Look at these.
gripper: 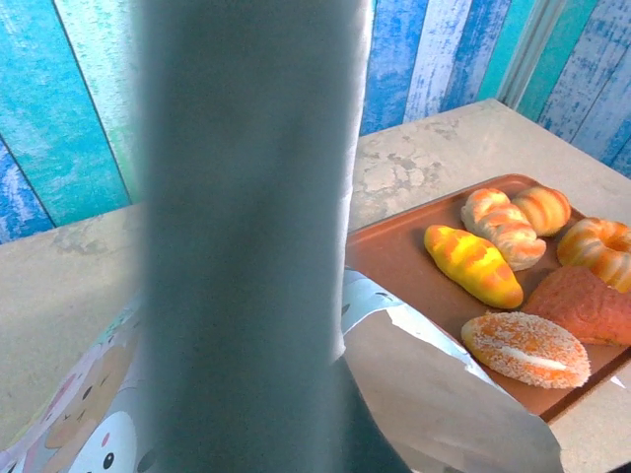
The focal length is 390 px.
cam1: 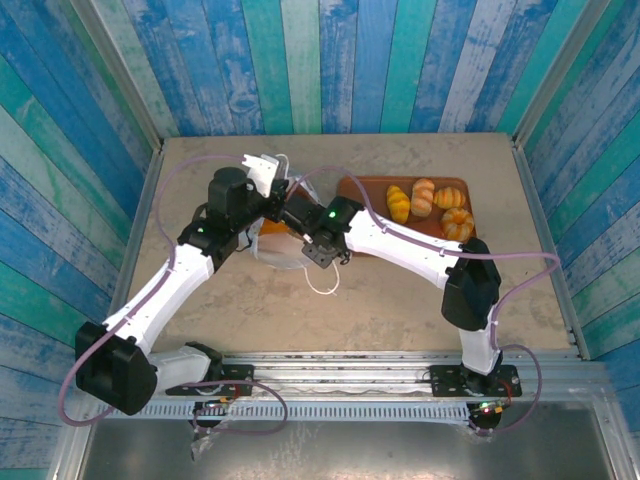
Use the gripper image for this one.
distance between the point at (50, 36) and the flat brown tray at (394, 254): 16.6 inches
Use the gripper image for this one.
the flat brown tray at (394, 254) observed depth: 18.4 inches
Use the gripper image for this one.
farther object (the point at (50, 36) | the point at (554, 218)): the point at (554, 218)
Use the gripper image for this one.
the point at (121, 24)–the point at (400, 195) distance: 15.3 inches
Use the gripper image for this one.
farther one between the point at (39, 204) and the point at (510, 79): the point at (510, 79)
